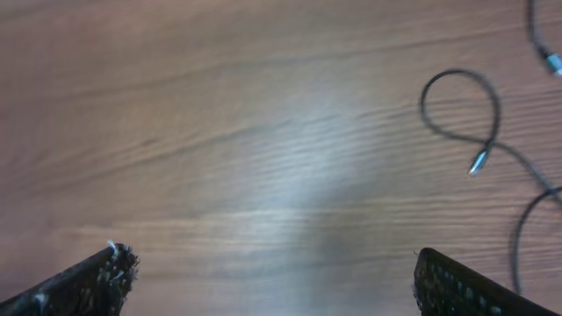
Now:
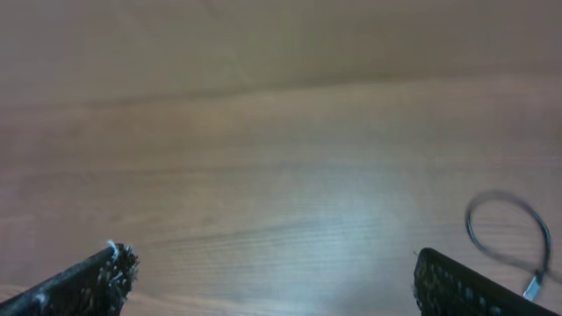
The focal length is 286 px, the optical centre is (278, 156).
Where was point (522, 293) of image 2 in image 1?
[470, 166]
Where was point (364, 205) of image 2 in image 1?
[315, 101]
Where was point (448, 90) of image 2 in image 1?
out of view
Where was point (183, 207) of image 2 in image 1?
[117, 131]
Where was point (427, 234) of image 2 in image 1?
[381, 122]
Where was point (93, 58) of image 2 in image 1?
out of view
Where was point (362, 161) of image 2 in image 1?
[310, 51]
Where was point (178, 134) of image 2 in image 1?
[91, 46]
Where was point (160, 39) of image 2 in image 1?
out of view
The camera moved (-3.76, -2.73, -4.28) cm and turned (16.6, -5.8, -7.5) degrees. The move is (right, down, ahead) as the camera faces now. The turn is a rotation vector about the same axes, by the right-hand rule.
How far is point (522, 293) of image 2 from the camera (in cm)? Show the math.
Same point in image 1: (470, 166)
Lens distortion: small
Corrected for the turn = (470, 166) rotated by (-16.6, 5.8, 7.5) degrees = (522, 289)
Shift in y = 289 - 293 = -4 px, too small to triangulate
Estimated depth ≈ 35.3 cm
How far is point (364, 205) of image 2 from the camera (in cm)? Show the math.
Same point in image 1: (315, 101)
Lens distortion: small
Corrected for the turn = (315, 101) rotated by (-16.6, 5.8, 7.5) degrees = (346, 191)
Shift in x = 346 - 364 = -18 px
Pixels from centre = 346 - 278 = 68 px
Depth = (focal length * move right - pixels from centre * move ahead) / shift = (286 * (-3.76) - 68 * (-4.28)) / (-18) = (-1075.36 - (-291.04)) / (-18) = -784.32 / (-18) = 43.6 cm
